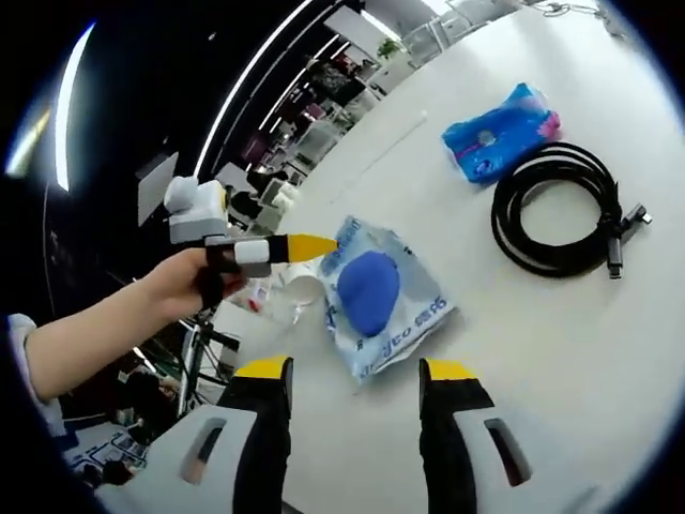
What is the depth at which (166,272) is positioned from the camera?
0.564 feet

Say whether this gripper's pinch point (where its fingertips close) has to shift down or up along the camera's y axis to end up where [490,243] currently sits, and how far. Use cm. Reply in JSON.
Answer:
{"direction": "up", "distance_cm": 6.9}

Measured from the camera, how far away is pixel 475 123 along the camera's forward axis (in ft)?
0.585

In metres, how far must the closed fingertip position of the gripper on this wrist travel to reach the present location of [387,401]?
0.064

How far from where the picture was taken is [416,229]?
9.17 inches

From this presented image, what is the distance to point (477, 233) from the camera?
16.7cm

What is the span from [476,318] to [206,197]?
0.893 feet

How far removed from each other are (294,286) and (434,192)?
224mm

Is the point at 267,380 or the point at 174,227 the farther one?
the point at 174,227

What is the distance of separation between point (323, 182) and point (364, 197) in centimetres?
37.8

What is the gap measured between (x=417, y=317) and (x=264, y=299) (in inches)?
9.52

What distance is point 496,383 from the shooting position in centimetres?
10.1

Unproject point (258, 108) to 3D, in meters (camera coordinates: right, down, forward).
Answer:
(-2.248, -3.614, 4.093)

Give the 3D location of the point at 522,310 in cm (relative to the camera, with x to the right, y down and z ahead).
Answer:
(10.6, 3.1, 11.0)

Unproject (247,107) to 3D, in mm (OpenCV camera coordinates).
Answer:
(-2505, -3644, 3995)

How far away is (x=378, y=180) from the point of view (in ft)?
1.227

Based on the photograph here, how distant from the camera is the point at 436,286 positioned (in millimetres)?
165

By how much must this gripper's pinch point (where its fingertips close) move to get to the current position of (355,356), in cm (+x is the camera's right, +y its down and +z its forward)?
(-0.9, 3.1, 6.6)

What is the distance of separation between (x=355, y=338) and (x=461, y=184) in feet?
0.631

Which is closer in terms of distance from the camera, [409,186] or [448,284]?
[448,284]

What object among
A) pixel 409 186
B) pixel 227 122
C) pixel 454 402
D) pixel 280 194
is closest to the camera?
pixel 454 402

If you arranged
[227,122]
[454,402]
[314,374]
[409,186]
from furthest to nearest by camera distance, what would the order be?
[227,122] > [409,186] > [314,374] > [454,402]

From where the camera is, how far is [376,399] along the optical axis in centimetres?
16.3

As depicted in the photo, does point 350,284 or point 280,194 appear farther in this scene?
point 280,194

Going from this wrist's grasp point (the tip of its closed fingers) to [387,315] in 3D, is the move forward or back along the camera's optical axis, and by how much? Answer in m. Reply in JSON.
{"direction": "forward", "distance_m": 0.069}

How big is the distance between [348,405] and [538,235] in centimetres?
21.5

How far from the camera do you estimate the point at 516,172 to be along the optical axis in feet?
0.506
